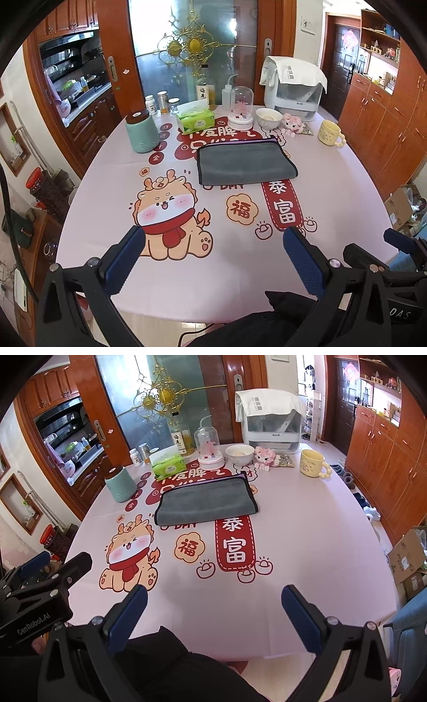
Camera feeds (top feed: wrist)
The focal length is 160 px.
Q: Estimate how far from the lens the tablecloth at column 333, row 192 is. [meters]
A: Close to 0.42 meters.
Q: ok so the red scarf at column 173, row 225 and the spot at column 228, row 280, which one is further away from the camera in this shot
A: That's the red scarf at column 173, row 225.
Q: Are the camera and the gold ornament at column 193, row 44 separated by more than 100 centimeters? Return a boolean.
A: False
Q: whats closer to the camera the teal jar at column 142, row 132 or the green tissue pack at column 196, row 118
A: Looks like the teal jar.
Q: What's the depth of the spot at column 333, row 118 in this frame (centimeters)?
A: Looks like 225 centimeters.
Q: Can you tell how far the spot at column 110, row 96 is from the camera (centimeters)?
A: Approximately 151 centimeters.
